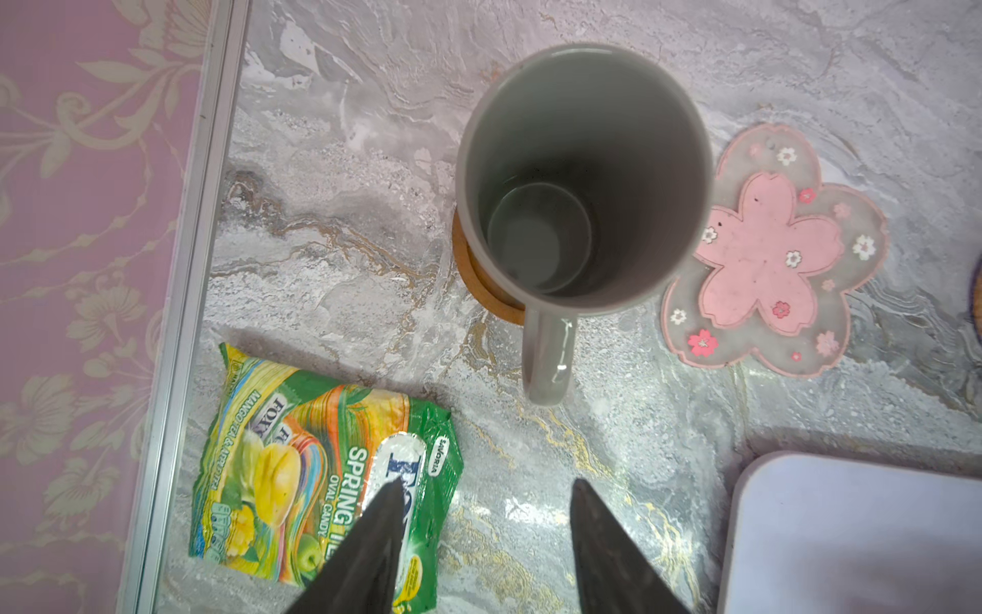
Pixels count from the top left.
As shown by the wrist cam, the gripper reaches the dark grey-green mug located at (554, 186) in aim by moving up.
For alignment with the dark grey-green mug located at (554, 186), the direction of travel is right.
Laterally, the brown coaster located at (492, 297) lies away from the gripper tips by 3mm right.
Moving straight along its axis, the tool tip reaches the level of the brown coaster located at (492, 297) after 135mm.
